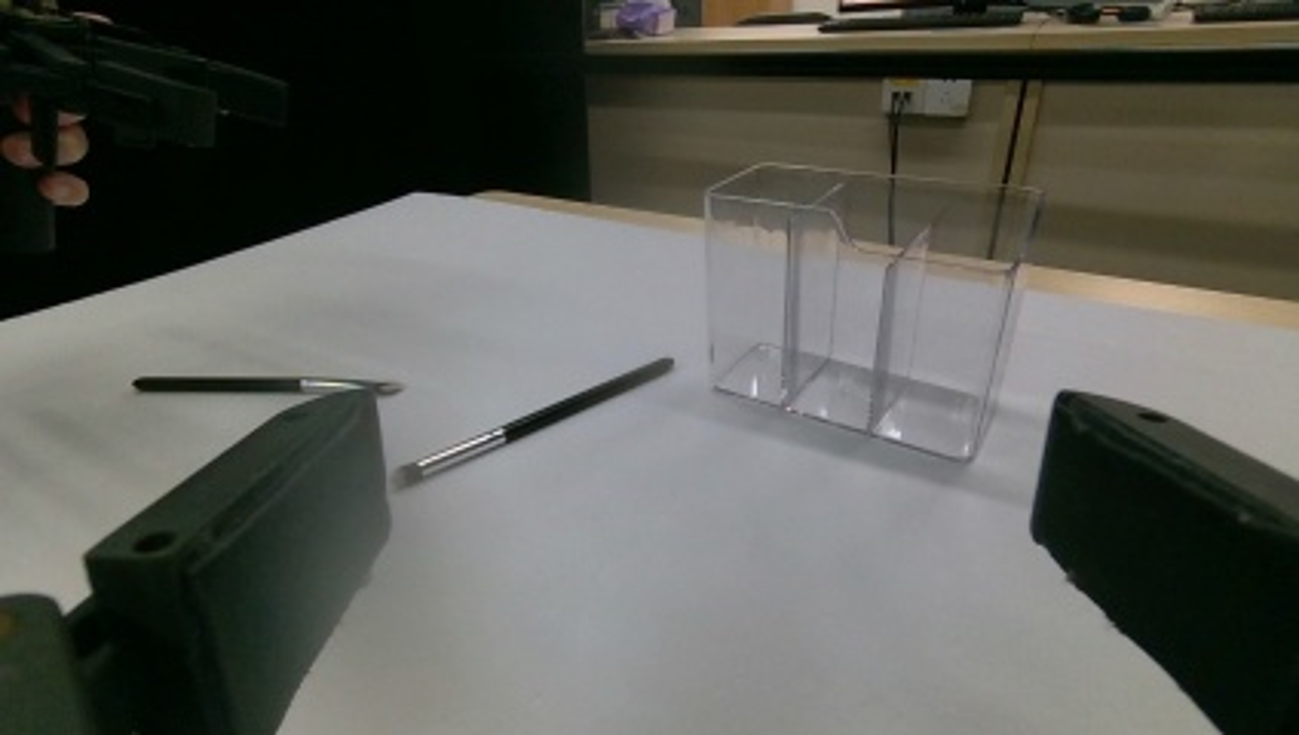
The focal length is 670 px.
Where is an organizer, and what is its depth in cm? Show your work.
Pixel: (862, 261)
Opposite edges: (708, 295), (1013, 325)
Size in the image = √((1013 - 708)² + (325 - 295)²) = 306 px
Real size ≈ 12.7 cm
Distance = focal length × real size / size in the image = 670 × 12.7 / 306 = 27.8 cm
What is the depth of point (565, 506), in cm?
26.9
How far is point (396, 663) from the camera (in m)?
0.209
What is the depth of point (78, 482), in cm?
30.3
